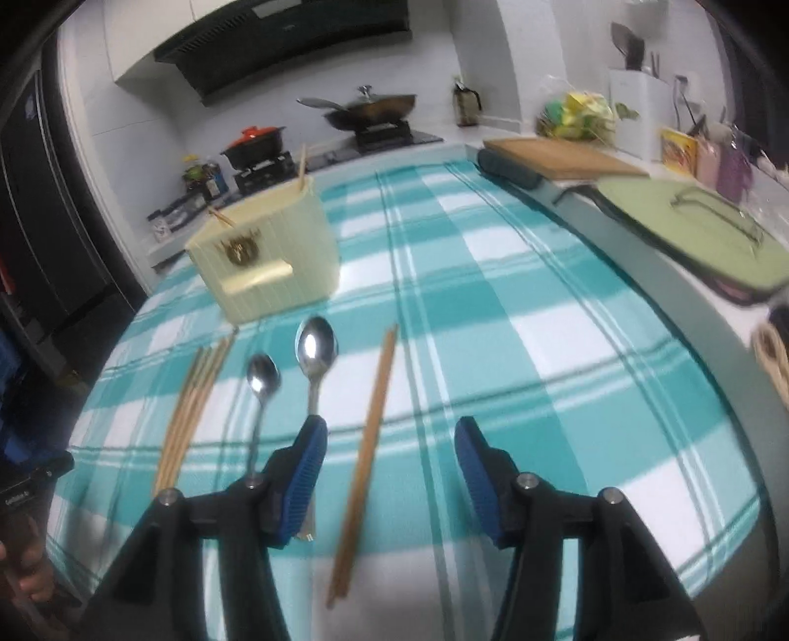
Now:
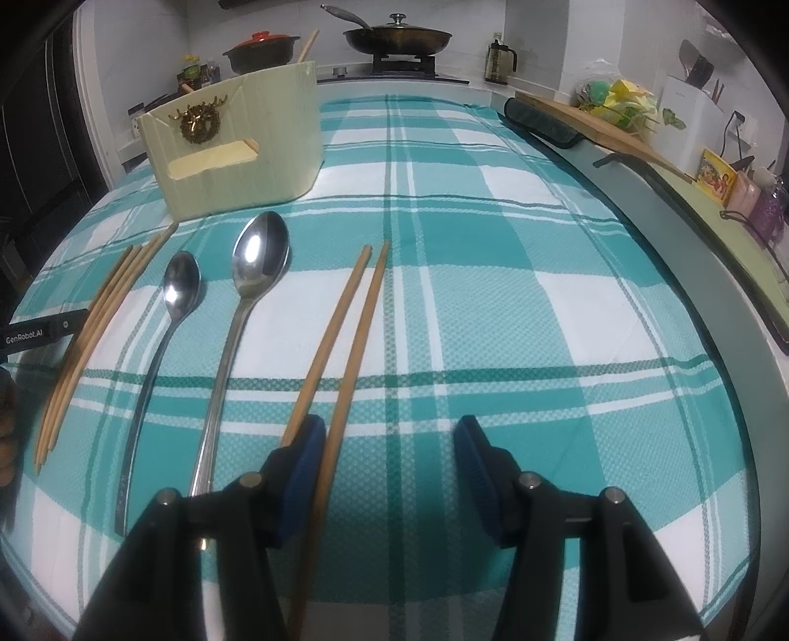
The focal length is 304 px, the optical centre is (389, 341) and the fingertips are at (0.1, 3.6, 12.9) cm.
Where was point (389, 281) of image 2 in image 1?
[407, 349]
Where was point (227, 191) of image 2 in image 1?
[274, 299]
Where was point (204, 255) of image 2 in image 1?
[271, 352]
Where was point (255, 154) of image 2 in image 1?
[290, 269]
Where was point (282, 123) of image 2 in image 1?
[306, 245]
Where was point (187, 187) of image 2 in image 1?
[241, 300]
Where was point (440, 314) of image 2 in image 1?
[443, 365]
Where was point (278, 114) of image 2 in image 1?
[302, 238]
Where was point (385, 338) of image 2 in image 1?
[410, 387]
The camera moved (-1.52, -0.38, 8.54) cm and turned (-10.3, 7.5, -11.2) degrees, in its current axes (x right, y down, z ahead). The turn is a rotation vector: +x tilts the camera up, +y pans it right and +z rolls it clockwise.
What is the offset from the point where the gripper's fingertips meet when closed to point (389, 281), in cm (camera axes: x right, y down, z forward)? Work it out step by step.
Same point in image 1: (407, 349)
Lens distortion: too large to triangulate
Depth by eye ≈ 17.5 cm
Right of the camera = (x - centre x) × depth / focal length = (389 - 389) × 17.5 / 304 = 0.0 cm
Down from the camera = (y - centre y) × depth / focal length = (281 - 341) × 17.5 / 304 = -3.5 cm
From the fingertips = (right, down, depth) - fingertips = (0.0, -3.5, 17.5) - (0.1, 3.6, 12.9) = (-0.1, -7.1, 4.6) cm
Would closing now pinch that exact spot? no
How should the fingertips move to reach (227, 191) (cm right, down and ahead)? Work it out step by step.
Same point in image 1: (274, 299)
Lens distortion: too large to triangulate
Depth by eye ≈ 21.8 cm
Right of the camera ≈ -14.4 cm
Down from the camera ≈ -13.3 cm
From the fingertips = (right, down, depth) - fingertips = (-14.4, -13.3, 21.8) - (0.1, 3.6, 12.9) = (-14.5, -16.9, 8.9) cm
Would closing now pinch that exact spot? no
